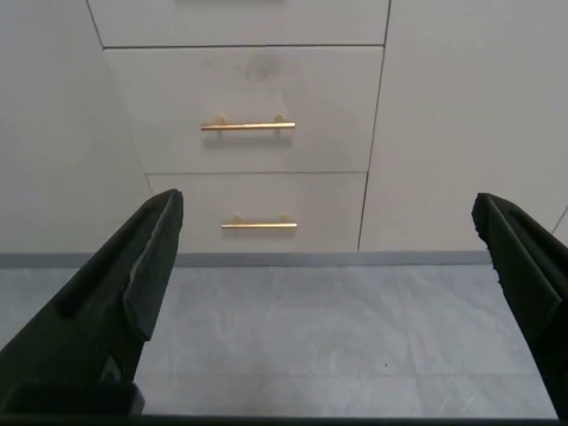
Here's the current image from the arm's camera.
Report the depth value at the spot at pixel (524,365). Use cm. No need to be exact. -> 75 centimeters
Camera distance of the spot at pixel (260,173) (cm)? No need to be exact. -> 73 centimeters
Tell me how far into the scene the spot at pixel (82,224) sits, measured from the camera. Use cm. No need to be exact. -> 84 centimeters
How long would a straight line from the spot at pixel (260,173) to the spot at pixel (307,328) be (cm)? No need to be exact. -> 36 centimeters
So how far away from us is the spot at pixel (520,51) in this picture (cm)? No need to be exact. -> 57 centimeters
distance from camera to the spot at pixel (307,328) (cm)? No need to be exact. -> 84 centimeters
